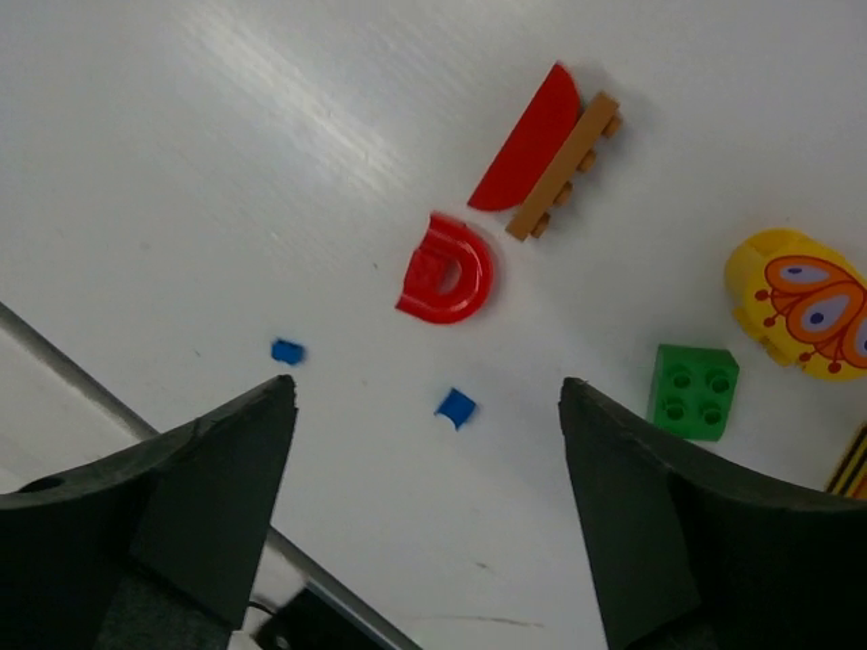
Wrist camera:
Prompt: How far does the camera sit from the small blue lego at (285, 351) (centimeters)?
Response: 29.7 cm

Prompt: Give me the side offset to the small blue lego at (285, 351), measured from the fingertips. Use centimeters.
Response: left: 8.4 cm

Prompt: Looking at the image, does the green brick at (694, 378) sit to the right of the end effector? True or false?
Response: true

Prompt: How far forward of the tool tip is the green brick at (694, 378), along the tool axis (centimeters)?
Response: 5.1 cm

